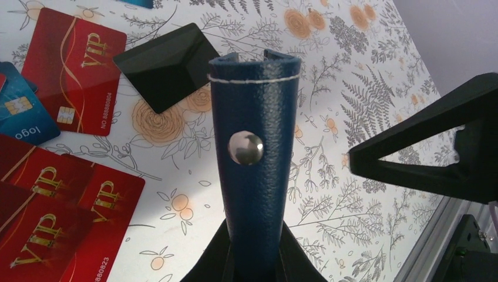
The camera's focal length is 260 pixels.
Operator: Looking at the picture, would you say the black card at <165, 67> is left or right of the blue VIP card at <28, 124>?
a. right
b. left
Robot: a
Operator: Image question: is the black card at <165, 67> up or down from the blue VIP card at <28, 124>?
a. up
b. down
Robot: a
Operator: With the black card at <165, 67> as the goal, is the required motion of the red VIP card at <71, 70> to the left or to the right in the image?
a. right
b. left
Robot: a
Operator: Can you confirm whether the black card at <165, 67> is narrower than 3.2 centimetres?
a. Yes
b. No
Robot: b
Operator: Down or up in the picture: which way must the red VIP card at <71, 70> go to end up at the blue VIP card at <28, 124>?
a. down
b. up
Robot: a
